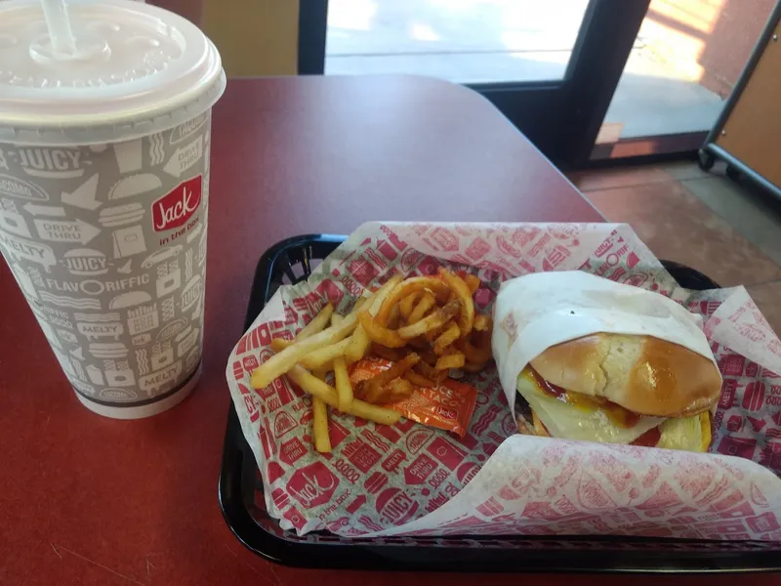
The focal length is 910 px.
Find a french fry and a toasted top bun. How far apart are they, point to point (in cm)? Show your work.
French fry: pixel (333, 397), depth ~ 44.2 cm
Toasted top bun: pixel (635, 374), depth ~ 45.4 cm
Offset across the image ~ 15.0 cm
Depth offset = 45.4 - 44.2 = 1.2 cm
Distance = sqrt(offset across the image**2 + depth offset**2) = sqrt(15.0**2 + 1.2**2) = 15.0 cm
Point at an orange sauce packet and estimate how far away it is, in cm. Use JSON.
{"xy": [426, 398], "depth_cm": 47.5}
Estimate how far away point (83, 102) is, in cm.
32.3
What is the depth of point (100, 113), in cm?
32.3
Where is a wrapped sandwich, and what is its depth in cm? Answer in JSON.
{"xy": [604, 363], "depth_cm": 45.5}
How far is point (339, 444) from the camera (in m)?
0.45
